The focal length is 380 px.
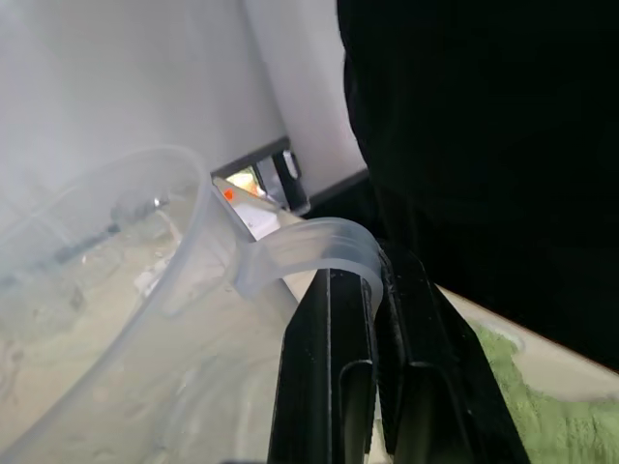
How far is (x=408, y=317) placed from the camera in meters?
0.065

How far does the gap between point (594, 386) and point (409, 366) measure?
0.210 metres

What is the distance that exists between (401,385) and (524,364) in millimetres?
203

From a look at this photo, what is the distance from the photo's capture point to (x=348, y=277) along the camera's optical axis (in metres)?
0.074

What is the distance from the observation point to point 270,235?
0.314 feet

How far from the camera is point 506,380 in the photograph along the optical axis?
0.211 meters

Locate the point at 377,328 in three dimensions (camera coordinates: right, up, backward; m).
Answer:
(0.014, -0.019, -0.072)

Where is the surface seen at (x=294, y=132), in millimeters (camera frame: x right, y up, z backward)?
(-26, 231, -903)

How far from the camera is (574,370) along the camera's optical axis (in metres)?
0.215

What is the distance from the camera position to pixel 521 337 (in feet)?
0.800

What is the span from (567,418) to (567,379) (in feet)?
0.087

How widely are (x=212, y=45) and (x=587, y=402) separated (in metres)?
0.843

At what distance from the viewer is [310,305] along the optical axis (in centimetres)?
6.9

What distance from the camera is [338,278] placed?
0.243ft

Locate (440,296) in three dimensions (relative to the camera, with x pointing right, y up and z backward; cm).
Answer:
(2.5, -1.2, -7.0)

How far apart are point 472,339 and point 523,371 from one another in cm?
19.0

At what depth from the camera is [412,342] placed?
61 millimetres

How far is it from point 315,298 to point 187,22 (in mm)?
865
